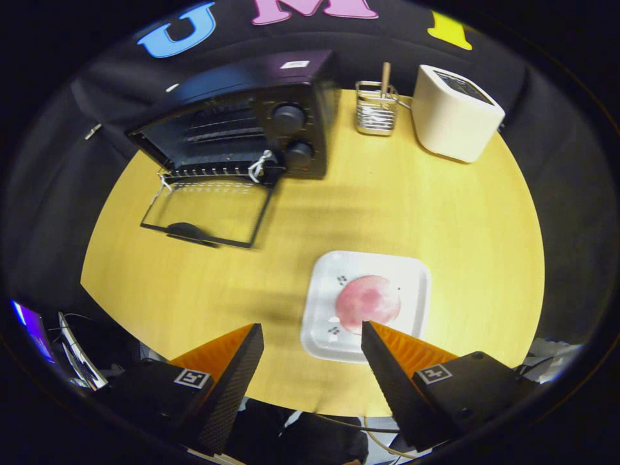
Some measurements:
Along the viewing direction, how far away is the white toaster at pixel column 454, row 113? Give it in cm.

Approximately 21.1 centimeters.

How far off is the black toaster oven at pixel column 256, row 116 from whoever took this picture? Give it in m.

The black toaster oven at pixel column 256, row 116 sits about 0.214 meters away.

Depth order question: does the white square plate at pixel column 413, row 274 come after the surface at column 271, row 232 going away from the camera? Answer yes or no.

no

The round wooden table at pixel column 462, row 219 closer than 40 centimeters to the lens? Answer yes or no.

yes

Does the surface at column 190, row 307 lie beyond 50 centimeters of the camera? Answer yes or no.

no

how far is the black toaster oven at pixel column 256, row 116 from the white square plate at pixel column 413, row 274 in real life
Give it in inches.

11.9 inches

